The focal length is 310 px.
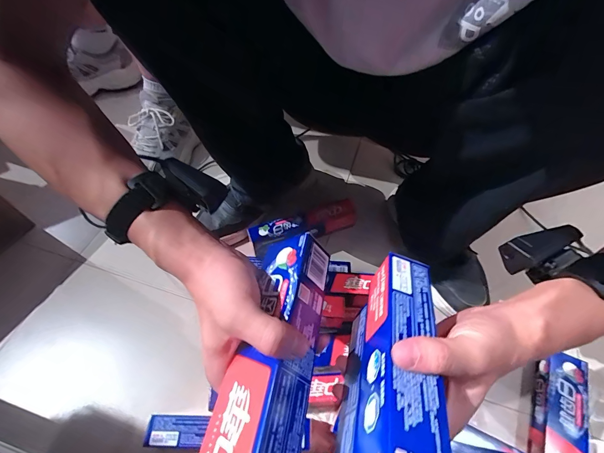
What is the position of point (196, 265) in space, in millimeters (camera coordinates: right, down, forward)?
(-86, 32, 256)

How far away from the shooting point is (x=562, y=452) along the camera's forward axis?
0.397m

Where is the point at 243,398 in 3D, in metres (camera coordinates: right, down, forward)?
(-0.040, 0.116, 0.211)

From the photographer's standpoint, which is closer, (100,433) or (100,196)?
(100,196)

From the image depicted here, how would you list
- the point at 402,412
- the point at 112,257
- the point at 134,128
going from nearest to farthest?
the point at 402,412
the point at 112,257
the point at 134,128

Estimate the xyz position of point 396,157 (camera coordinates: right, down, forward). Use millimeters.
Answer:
(220, -162, 728)

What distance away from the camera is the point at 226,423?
8.08 inches

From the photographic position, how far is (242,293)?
227mm

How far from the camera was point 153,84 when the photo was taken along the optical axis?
64.8 centimetres

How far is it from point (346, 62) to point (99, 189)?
25.2 centimetres

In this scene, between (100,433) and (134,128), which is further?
(134,128)

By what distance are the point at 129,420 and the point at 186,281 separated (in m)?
0.356

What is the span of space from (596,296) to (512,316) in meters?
0.064

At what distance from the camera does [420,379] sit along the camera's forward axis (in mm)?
203

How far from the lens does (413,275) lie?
0.895ft

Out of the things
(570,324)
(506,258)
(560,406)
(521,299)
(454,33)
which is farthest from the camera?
(560,406)

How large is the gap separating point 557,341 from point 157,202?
340 millimetres

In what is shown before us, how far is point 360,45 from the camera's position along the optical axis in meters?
0.265

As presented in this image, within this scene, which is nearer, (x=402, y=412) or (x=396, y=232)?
(x=402, y=412)

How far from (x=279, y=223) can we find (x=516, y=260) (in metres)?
0.376

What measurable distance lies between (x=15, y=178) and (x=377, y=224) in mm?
769

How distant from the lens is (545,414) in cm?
42.9

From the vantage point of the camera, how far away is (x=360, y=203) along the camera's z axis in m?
0.658
